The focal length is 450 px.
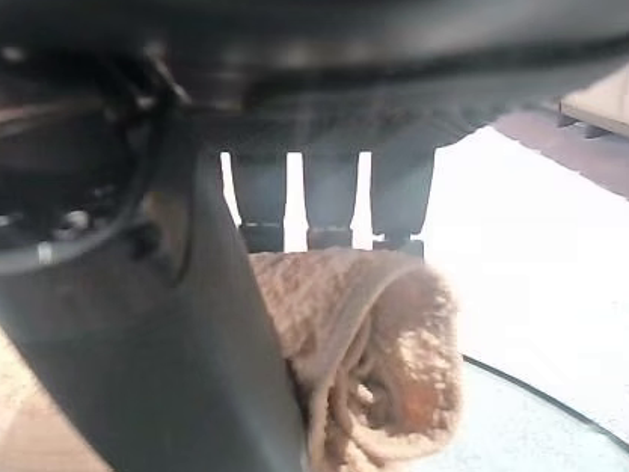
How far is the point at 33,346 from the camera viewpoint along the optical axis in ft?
0.17

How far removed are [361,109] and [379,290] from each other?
0.111ft

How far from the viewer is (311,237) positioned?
13.1 cm

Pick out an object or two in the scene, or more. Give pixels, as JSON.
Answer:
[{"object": "cloth", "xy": [370, 371]}]

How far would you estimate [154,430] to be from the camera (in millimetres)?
59

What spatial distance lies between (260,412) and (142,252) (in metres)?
0.03

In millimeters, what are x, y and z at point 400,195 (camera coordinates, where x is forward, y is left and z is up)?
(118, -21, 10)

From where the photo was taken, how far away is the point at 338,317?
3.15 inches

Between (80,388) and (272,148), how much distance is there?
0.04 m

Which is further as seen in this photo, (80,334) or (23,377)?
(23,377)

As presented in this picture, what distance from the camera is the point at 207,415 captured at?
0.06 meters

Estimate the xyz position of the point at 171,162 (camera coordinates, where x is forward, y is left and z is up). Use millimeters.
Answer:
(52, 16, 8)

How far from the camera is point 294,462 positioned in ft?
0.24

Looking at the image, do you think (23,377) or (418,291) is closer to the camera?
(418,291)

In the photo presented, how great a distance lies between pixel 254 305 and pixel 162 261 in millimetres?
20

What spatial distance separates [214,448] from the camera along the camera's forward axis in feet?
0.21

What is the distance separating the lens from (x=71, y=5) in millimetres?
45
